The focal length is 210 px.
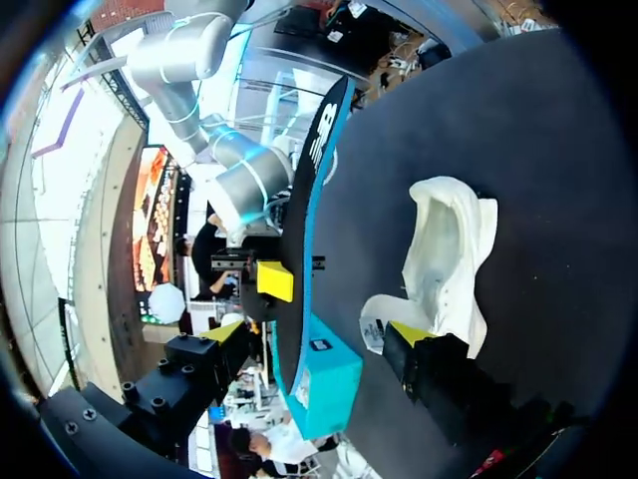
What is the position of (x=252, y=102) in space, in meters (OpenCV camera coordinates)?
(-1.161, -2.552, 3.043)

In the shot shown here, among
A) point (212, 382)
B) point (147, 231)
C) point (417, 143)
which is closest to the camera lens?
point (212, 382)

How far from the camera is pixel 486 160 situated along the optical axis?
205mm

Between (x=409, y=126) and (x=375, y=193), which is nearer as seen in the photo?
(x=409, y=126)

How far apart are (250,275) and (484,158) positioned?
351 millimetres

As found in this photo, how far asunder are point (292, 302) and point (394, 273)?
0.291 metres

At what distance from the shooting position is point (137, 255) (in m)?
4.742

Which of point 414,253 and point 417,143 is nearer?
point 414,253

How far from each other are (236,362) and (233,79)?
1691 millimetres

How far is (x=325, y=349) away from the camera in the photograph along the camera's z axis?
0.493 m

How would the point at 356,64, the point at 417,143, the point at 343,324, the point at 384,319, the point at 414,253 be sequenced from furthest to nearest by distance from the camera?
the point at 356,64 > the point at 343,324 > the point at 417,143 > the point at 414,253 > the point at 384,319

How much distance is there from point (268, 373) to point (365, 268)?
6.982ft

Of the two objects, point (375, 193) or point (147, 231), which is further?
point (147, 231)

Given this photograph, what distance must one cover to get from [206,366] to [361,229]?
466mm

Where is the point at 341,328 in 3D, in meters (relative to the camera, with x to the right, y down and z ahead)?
(0.067, 0.235, 0.554)

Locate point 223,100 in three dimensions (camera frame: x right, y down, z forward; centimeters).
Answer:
(-68.1, -104.9, 116.4)

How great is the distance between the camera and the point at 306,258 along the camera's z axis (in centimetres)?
12.3

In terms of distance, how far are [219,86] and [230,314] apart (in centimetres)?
441.7

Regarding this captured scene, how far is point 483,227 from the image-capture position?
0.199m

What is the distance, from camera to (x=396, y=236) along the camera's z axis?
1.269 feet

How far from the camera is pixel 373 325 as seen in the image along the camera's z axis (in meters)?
0.200

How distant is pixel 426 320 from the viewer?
0.705 ft

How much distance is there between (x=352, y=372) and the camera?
0.437 m
